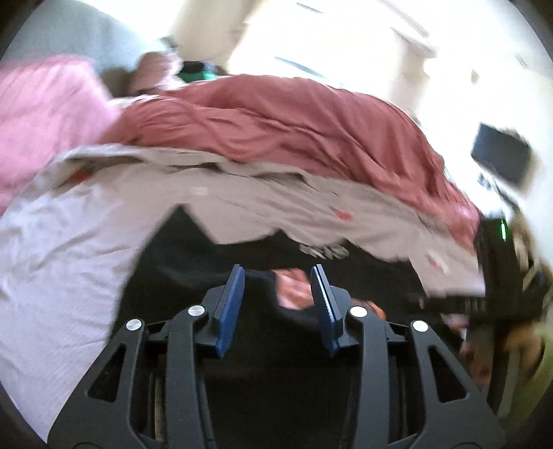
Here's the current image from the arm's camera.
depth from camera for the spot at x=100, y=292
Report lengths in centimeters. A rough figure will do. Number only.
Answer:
15
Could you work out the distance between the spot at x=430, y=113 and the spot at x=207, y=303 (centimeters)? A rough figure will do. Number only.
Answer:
378
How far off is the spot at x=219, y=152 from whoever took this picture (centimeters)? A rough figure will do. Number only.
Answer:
49
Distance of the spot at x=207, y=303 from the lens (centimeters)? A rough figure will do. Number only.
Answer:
8
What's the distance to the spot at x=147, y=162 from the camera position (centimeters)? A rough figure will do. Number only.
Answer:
36
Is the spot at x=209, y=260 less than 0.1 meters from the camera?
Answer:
no
